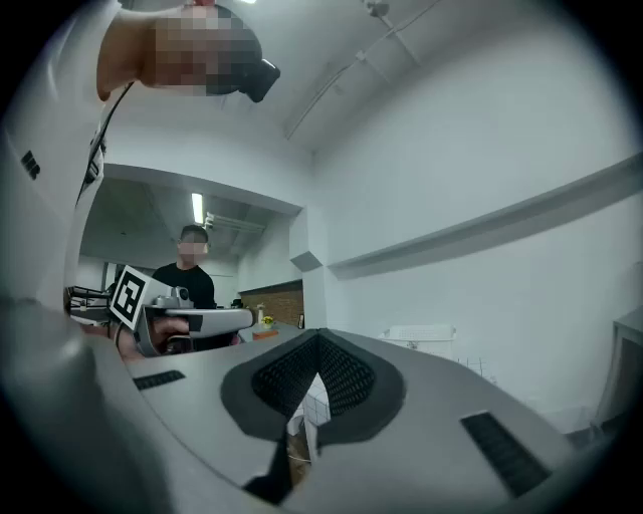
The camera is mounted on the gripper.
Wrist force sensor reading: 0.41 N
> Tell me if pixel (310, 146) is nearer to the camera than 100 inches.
Yes
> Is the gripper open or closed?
The gripper looks closed, with its finger tips meeting.
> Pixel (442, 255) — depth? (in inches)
31.8
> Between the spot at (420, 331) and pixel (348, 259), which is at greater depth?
pixel (348, 259)
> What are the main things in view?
Two people, a black and white square marker, a gripper, white walls and a ceiling light
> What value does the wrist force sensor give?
0.41 N
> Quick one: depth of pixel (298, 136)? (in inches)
68.3
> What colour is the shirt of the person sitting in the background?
Black
